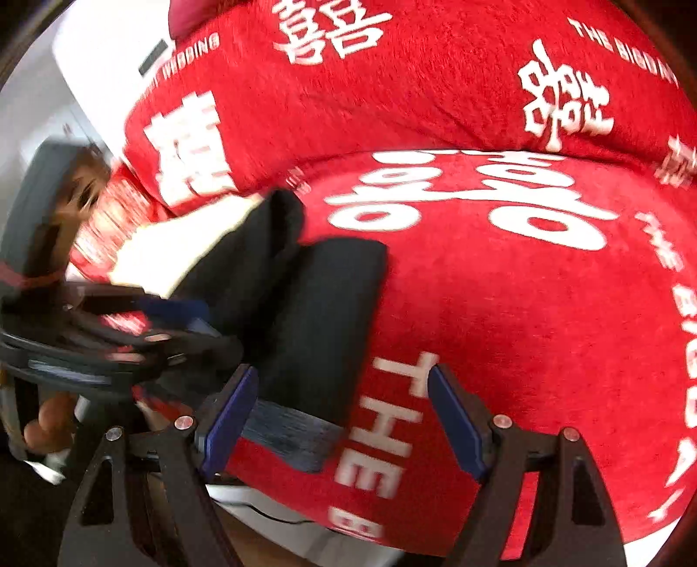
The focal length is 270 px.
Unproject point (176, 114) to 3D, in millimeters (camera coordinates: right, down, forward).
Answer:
(-464, -508, 513)

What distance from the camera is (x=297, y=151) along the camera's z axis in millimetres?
479

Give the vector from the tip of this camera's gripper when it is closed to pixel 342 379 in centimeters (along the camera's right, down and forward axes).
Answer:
(0.0, 2.2, 5.0)

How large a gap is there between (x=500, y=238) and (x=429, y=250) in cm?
6.9

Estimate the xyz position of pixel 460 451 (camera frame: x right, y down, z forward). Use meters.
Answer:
(0.040, 0.053, 0.073)

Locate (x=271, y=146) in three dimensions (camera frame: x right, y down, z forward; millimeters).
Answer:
(-150, -317, 492)

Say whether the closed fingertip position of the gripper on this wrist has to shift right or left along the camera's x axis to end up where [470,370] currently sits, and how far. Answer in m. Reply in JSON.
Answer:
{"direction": "right", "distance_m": 0.081}

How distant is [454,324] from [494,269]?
0.061 m

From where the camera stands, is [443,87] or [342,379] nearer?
[342,379]

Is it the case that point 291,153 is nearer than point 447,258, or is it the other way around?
point 447,258

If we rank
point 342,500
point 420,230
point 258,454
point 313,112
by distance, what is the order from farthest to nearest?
1. point 313,112
2. point 420,230
3. point 258,454
4. point 342,500

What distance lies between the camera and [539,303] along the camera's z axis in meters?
0.153

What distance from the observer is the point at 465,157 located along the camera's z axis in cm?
35.5

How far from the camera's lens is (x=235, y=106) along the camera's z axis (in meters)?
0.459

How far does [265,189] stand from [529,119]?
576 millimetres

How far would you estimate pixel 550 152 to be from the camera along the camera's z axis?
280 mm

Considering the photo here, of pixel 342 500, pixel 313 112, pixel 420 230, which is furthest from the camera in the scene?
pixel 313 112

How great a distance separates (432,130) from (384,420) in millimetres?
409

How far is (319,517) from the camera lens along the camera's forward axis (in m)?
0.152

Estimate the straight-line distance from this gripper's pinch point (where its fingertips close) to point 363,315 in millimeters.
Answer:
79

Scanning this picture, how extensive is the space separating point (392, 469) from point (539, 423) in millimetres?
96

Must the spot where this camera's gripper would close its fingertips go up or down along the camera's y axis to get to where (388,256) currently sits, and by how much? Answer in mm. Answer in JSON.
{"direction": "up", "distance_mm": 73}

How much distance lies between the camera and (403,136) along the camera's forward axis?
0.380 m

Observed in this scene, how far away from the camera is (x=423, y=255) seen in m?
0.233

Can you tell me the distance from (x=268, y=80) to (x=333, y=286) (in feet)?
1.596

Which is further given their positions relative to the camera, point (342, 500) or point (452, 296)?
point (452, 296)

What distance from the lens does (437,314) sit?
0.189 metres
